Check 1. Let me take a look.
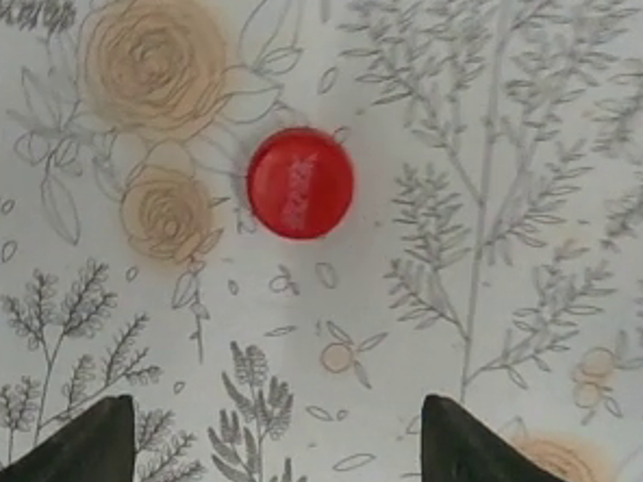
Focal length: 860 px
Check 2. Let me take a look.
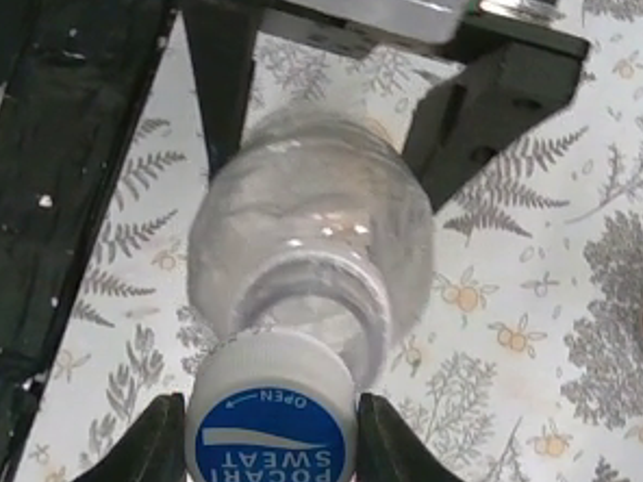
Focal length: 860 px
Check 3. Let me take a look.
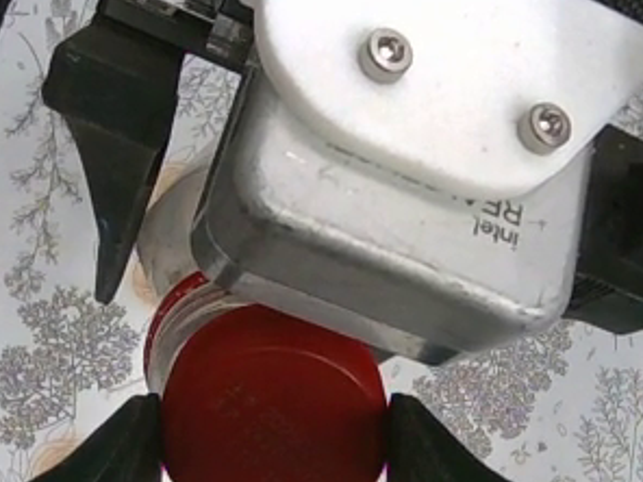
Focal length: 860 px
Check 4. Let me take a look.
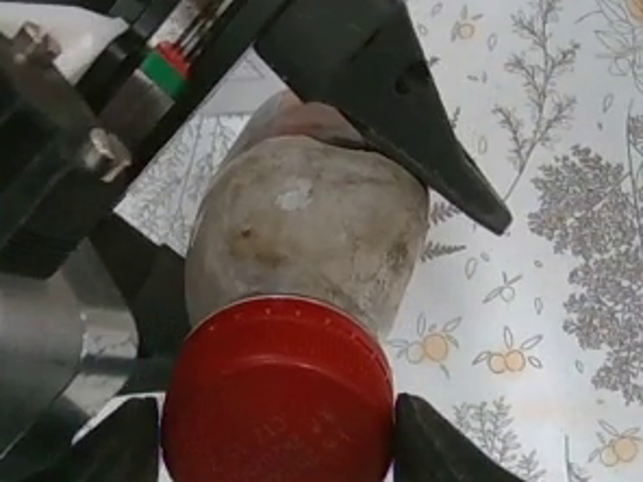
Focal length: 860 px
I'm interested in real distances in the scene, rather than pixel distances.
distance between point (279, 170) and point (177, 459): 3 in.
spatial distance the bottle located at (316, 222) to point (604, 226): 10 in.
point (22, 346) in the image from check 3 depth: 16 in.
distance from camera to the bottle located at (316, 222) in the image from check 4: 7 in.
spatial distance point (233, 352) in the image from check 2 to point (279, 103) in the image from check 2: 13 in.
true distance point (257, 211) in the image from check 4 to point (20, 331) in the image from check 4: 4 in.
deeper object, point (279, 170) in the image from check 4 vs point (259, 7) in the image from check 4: Point (279, 170) in the image from check 4.
